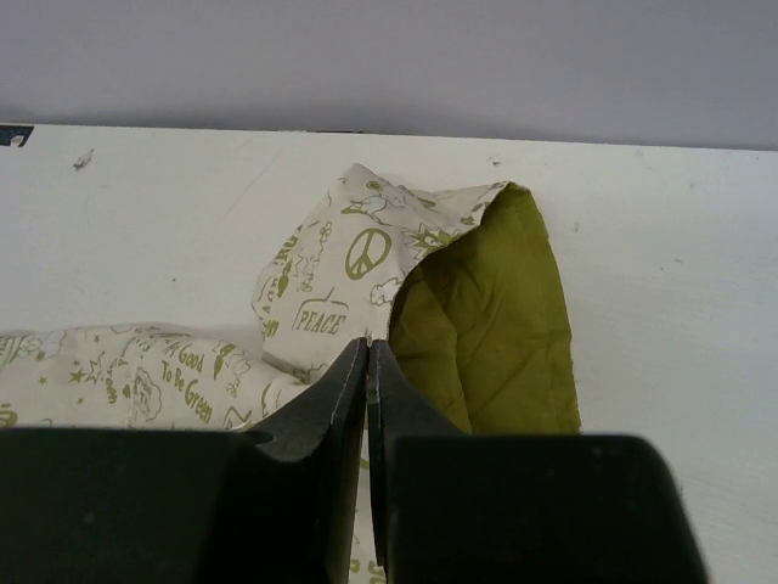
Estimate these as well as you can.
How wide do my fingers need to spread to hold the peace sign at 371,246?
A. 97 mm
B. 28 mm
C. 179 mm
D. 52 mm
B

